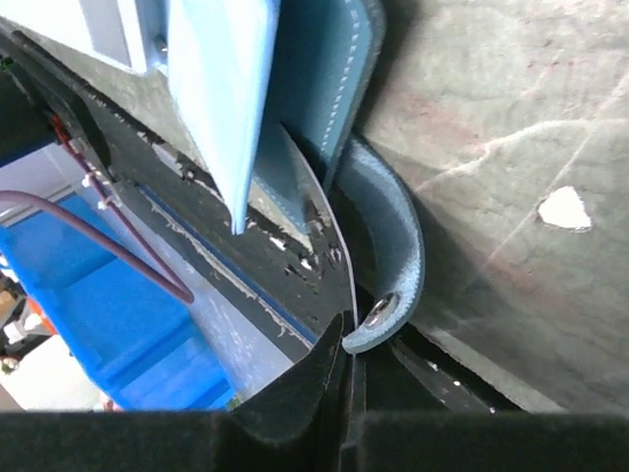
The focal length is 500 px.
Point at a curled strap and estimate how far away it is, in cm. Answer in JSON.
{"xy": [392, 243], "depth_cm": 12.8}
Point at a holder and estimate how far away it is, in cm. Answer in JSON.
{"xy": [328, 52], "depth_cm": 10.1}
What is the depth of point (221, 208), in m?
0.238
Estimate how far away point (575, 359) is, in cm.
11.0
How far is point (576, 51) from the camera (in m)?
0.070
